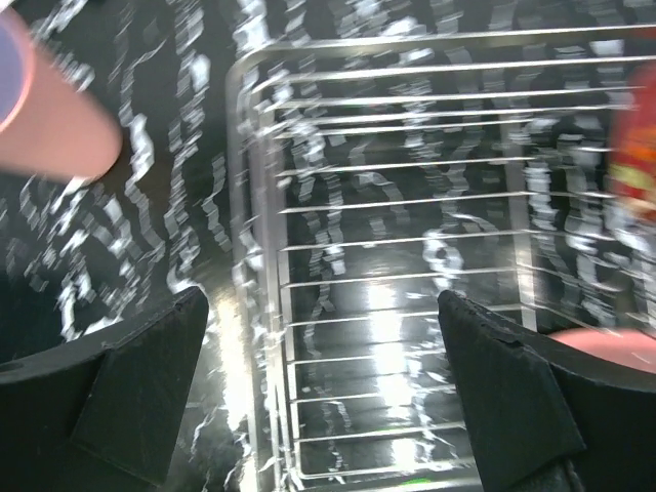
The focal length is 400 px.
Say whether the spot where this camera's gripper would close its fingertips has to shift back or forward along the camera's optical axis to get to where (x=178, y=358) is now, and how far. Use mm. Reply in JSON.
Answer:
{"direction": "back", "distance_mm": 28}

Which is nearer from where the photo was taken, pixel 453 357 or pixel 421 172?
pixel 453 357

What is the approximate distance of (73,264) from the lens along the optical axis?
0.331 m

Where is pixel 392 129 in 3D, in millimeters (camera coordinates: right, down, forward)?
(55, -105, 350)

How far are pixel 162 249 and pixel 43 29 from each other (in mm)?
219

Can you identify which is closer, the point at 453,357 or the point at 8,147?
the point at 453,357

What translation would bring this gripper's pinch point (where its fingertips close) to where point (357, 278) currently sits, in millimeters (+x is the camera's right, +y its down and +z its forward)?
(25, 5, 191)

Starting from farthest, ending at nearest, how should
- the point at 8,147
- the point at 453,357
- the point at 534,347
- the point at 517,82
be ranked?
the point at 517,82 > the point at 8,147 > the point at 453,357 > the point at 534,347

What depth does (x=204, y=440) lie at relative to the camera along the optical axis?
327 mm

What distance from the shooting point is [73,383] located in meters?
0.071

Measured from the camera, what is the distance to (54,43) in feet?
1.123

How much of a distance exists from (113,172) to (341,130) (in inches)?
7.82

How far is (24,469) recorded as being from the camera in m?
0.063

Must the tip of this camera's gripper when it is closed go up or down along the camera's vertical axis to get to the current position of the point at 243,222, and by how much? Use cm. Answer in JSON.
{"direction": "up", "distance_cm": 4.2}

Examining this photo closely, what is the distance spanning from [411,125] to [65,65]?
30.5 centimetres

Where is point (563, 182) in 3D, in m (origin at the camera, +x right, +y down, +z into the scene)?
(0.208, -0.060, 0.353)

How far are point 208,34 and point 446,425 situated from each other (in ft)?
1.299

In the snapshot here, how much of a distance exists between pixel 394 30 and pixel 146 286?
12.26 inches

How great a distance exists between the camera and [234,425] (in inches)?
12.94

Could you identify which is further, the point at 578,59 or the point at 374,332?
the point at 578,59

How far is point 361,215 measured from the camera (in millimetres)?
344

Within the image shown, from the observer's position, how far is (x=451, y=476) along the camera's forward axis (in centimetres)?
33.3

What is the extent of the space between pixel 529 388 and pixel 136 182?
13.28 inches

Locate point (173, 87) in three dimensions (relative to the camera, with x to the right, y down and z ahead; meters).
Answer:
(-0.135, -0.141, 0.344)

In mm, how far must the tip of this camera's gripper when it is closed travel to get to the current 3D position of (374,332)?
200

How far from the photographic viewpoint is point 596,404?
65 mm

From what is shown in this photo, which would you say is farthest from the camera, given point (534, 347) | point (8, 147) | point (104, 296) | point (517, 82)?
point (517, 82)
